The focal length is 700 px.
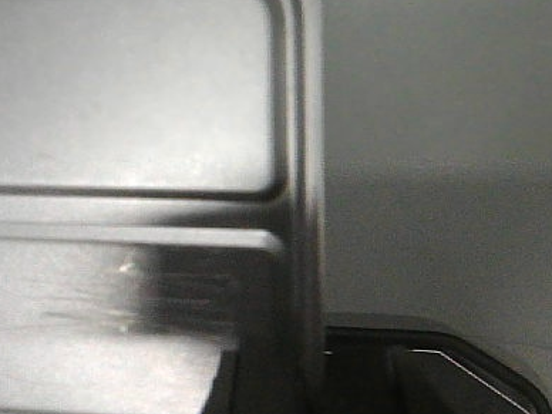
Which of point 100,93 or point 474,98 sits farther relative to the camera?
point 474,98

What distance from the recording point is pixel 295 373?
0.107 meters

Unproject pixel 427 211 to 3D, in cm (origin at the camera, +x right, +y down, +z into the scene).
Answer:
(21.6, 0.6, 99.9)

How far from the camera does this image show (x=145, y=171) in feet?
0.410

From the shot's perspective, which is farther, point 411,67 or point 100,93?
point 411,67

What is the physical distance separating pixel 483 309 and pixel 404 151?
254 mm

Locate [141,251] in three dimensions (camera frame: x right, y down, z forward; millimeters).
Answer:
(-23, 8, 125)

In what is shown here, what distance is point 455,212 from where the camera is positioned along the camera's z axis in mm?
991

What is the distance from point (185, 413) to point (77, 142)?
54mm

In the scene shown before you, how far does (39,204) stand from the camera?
5.01 inches

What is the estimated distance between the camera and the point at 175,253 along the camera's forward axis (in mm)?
125

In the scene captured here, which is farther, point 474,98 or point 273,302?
point 474,98

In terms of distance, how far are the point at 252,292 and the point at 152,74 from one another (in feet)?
0.139

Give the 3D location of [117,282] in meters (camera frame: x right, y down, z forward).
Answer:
(-0.028, 0.013, 0.126)

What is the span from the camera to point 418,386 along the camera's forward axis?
0.326 feet

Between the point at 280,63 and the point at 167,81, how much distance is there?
0.020 meters

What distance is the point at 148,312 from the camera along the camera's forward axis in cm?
12.7

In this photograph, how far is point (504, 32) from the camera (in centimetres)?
94.3

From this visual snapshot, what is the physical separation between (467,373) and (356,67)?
44.8cm

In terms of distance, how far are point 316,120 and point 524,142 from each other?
2.946ft

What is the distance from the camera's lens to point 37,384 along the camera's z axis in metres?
0.134
